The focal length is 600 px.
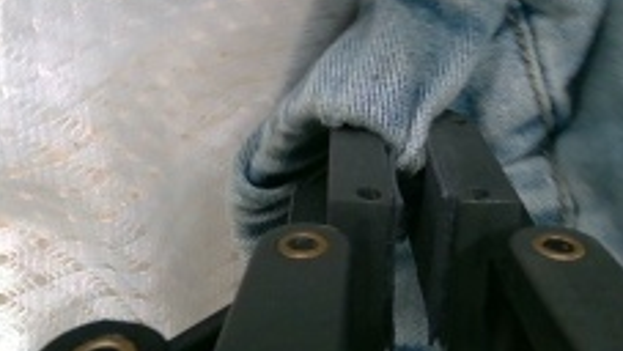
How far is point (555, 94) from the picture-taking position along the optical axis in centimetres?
11.1

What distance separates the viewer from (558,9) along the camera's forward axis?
0.109m

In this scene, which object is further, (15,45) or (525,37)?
(15,45)

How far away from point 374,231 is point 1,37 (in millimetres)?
106

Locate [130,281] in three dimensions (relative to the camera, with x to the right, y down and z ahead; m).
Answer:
(-0.039, 0.023, 0.133)

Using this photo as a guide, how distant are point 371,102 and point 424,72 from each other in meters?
0.011

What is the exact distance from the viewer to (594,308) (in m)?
0.061

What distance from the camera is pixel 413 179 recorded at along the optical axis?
0.097 meters

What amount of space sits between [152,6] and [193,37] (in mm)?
12

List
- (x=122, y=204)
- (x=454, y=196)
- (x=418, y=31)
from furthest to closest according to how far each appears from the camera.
(x=122, y=204) → (x=418, y=31) → (x=454, y=196)

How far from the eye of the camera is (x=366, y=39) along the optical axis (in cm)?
10.0

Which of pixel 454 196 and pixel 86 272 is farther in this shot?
pixel 86 272

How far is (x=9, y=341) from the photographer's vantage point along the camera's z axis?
13.3 centimetres

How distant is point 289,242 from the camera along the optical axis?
0.249 feet

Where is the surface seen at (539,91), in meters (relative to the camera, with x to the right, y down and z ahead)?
(0.044, -0.016, 0.111)

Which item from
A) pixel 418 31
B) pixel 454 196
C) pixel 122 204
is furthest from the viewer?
pixel 122 204

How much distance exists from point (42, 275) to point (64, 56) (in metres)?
0.049

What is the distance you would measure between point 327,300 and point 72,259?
0.088 m

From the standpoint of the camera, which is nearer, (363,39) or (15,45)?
(363,39)

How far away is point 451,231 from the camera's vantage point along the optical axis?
0.079 m

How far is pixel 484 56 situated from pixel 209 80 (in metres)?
0.060

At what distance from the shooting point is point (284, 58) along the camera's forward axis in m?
0.129

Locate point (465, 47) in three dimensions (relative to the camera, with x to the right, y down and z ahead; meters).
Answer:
(0.027, -0.022, 0.101)
